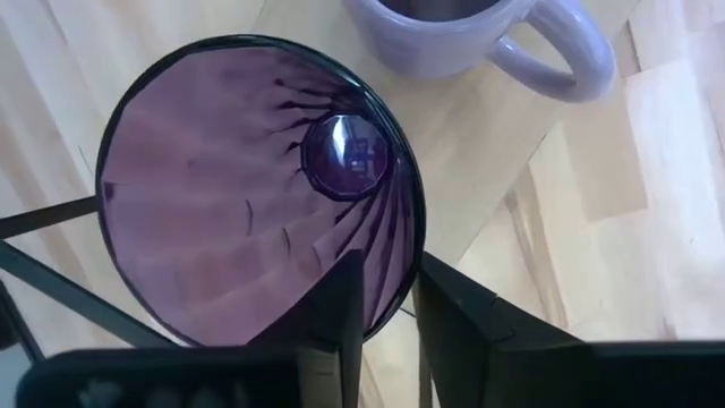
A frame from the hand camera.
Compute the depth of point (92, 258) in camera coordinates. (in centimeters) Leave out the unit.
34.7
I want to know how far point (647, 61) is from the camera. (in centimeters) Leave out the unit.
25.0
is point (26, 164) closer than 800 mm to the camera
Yep.
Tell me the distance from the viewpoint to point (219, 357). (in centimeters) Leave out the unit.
3.4
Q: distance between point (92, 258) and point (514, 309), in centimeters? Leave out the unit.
39.8
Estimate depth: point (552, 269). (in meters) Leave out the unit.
0.291
